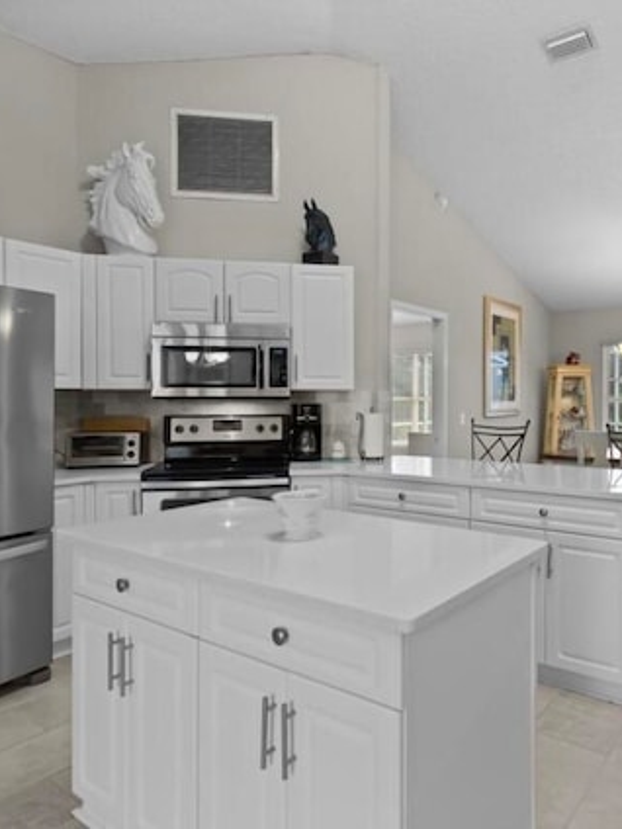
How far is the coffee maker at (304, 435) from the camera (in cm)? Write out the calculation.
Edges: (306, 402), (306, 461)
Real size ≈ 38.0 cm
Size in pixels = 461 - 402 = 59 px
Focal length ≈ 620 px
Depth = focal length * real size / size in pixels = 620 * 38.0 / 59 = 399.3 cm
